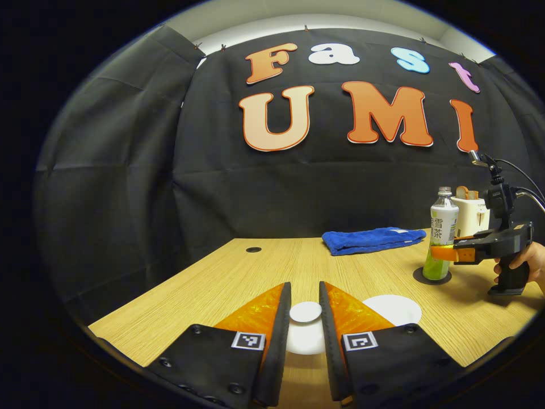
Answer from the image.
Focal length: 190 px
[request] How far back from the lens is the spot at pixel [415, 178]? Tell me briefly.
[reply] Roughly 21.2 inches.
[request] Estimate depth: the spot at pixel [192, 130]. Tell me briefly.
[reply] The spot at pixel [192, 130] sits about 28.6 inches away.
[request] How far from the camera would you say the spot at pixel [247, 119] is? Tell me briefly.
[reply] Depth: 27.7 inches.
